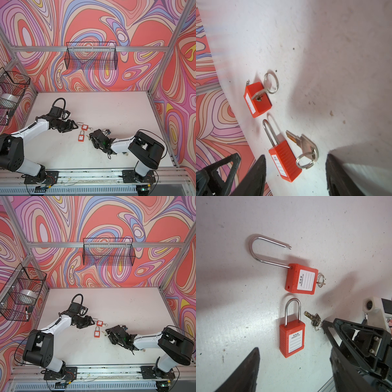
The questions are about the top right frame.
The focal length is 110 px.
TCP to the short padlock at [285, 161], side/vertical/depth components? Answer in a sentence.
From the current fingertip position, the short padlock at [285, 161] is reached by moving 0.010 m to the left, 0.047 m down and 0.032 m forward.
